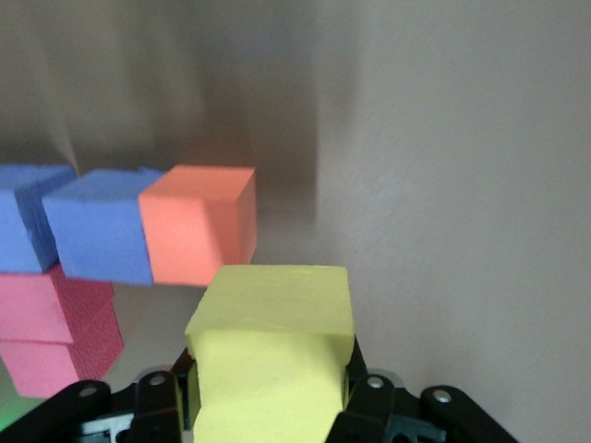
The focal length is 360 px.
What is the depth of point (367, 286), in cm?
29.3
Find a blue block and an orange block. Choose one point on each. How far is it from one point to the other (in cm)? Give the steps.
Blue block: pixel (28, 244), depth ≈ 23.0 cm
Orange block: pixel (198, 211), depth ≈ 21.0 cm
Difference in the image plane ≈ 11.8 cm
Depth difference = 23.0 - 21.0 = 2.0 cm
Distance = √(difference in the image plane² + depth difference²) = √(11.8² + 2.0²) = 12.0 cm
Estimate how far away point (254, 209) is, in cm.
26.6
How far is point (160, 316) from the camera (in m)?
0.32
